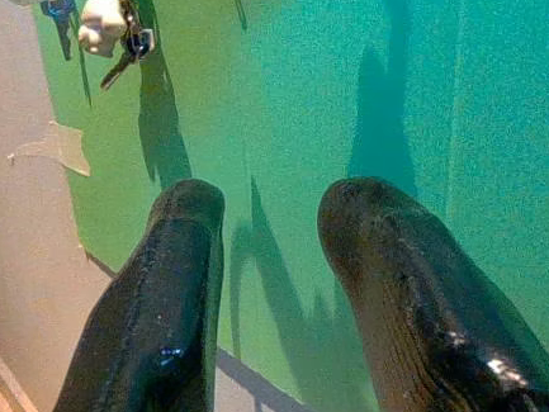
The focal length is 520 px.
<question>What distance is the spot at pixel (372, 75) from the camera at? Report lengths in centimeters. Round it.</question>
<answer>20 centimeters.</answer>
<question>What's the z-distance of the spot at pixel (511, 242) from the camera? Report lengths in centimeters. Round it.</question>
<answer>19 centimeters.</answer>
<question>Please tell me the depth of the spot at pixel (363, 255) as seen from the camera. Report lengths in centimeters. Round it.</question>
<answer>8 centimeters.</answer>
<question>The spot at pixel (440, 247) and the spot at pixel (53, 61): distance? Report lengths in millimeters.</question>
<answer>439 millimeters.</answer>
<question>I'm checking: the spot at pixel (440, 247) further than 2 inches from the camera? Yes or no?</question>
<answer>Yes.</answer>
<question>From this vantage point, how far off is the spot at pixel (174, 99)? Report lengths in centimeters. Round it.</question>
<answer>31 centimeters.</answer>
